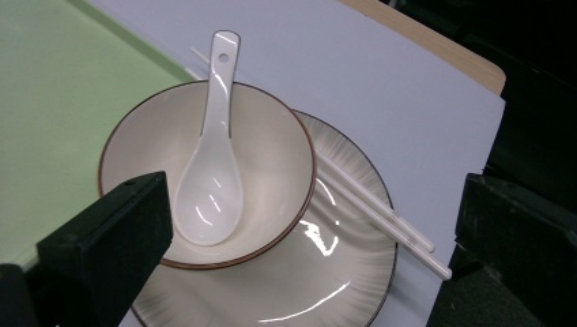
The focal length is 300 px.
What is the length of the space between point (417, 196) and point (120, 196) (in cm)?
23.8

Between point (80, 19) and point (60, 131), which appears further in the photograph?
point (80, 19)

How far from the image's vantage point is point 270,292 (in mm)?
189

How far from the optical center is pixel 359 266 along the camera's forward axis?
200 mm

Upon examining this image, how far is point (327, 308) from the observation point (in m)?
0.18

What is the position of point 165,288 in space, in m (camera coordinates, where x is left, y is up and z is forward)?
(0.073, -0.074, 0.175)

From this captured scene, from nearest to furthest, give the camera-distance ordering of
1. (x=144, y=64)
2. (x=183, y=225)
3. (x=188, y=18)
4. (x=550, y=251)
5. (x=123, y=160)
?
(x=550, y=251) → (x=123, y=160) → (x=183, y=225) → (x=144, y=64) → (x=188, y=18)

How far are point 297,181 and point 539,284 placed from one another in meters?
0.13

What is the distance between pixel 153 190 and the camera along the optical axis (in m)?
0.08

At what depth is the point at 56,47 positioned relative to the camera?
0.894 feet

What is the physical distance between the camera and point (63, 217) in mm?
196

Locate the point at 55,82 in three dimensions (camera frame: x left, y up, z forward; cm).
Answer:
(20.0, 6.9, 25.2)

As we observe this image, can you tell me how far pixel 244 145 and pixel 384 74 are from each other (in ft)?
0.65

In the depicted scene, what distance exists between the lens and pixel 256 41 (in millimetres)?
325

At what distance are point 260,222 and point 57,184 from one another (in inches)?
5.76

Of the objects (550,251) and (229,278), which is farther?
(229,278)

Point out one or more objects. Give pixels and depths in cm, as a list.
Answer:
- white spoon (211, 184): 19.4 cm
- bowl (272, 157): 20.8 cm

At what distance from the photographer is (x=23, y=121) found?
22.9cm
